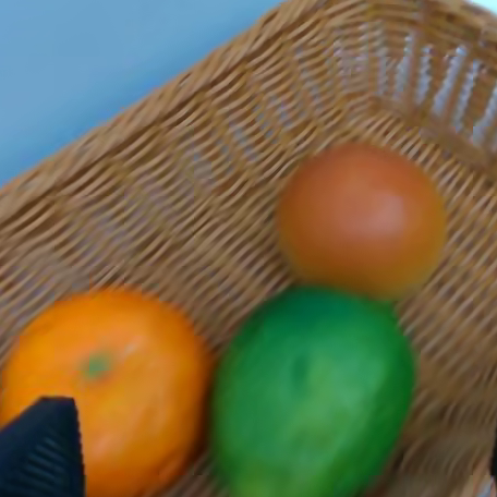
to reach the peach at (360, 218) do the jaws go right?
yes

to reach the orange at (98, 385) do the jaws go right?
no

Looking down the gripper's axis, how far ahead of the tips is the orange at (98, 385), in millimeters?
About 77 millimeters, forward only.

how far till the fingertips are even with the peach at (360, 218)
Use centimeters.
About 13.2 centimeters.

